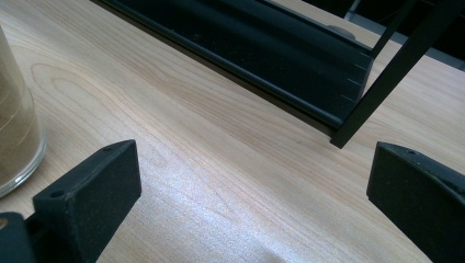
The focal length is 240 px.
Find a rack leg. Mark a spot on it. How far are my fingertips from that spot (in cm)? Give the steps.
Where the fingertips would meet: pixel (251, 145), depth ≈ 11.2 cm
Rack leg: pixel (378, 88), depth ≈ 19.3 cm
Forward = object depth − fingertip depth = 19.3 − 11.2 = 8.1 cm
Right of the fingertips ≈ 11.1 cm
Down from the fingertips ≈ -4.2 cm
Total distance = √(forward² + right² + down²) = √(8.1² + 11.1² + (-4.2)²) = 14.4 cm
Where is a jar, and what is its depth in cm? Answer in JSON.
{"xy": [15, 130], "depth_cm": 13.0}
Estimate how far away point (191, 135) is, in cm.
20.9
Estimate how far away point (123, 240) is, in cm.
14.1
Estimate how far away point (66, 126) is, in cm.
18.5
